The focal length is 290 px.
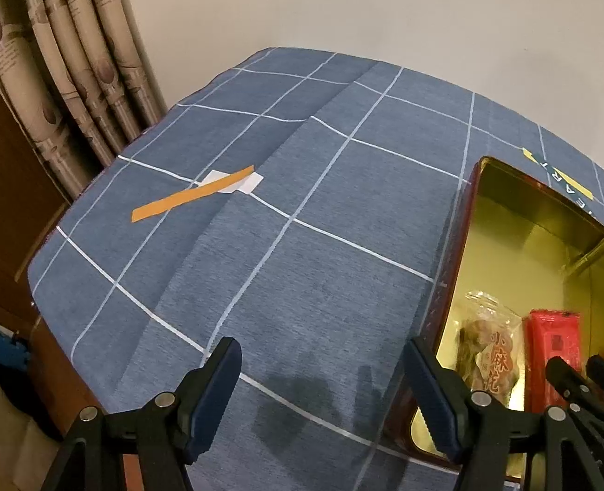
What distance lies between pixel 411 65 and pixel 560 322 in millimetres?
437

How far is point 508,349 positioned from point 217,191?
27.3cm

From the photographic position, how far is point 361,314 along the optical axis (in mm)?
188

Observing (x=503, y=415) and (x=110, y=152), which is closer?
(x=503, y=415)

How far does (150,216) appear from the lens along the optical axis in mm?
253

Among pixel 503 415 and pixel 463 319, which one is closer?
pixel 503 415

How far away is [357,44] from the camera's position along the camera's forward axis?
0.407m

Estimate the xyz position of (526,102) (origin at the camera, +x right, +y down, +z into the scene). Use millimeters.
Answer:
(352, -241, 312)

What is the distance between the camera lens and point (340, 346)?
0.176 metres

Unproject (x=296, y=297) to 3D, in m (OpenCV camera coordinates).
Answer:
(-0.004, 0.036, 0.195)

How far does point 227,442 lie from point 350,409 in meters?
0.081

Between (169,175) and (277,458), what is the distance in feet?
0.920

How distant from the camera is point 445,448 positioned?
58 mm

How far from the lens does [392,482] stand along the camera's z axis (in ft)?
0.405

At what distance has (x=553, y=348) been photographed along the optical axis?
0.142m

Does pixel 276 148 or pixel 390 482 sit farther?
pixel 276 148

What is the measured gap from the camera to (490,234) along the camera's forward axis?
8.43 inches
